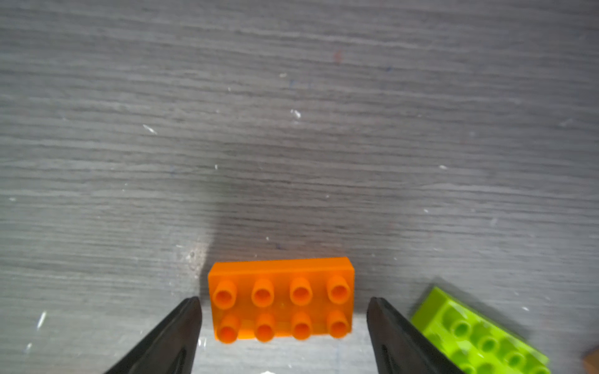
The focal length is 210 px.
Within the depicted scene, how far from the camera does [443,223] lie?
95 mm

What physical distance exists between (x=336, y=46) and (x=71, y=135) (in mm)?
111

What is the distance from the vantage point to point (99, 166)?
0.288 feet

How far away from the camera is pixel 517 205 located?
0.308 feet

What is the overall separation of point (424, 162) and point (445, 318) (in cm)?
6.7

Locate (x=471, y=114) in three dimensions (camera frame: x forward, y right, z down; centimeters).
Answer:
(8.6, 7.5, -2.8)

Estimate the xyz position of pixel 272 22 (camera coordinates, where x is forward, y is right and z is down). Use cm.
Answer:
(7.9, -0.7, -5.8)

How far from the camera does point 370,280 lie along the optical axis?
100mm

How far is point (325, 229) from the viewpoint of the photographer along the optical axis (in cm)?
9.5

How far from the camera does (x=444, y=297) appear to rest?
95 millimetres

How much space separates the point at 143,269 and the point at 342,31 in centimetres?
12.7

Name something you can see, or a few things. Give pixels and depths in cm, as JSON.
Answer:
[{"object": "green brick", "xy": [480, 337], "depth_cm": 9.3}, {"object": "orange brick", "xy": [281, 303], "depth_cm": 8.9}]

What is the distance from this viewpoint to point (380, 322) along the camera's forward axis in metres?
0.089

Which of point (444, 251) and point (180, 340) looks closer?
point (180, 340)

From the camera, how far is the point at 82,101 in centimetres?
8.3

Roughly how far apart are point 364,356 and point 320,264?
57 mm

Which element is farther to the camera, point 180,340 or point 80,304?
point 80,304
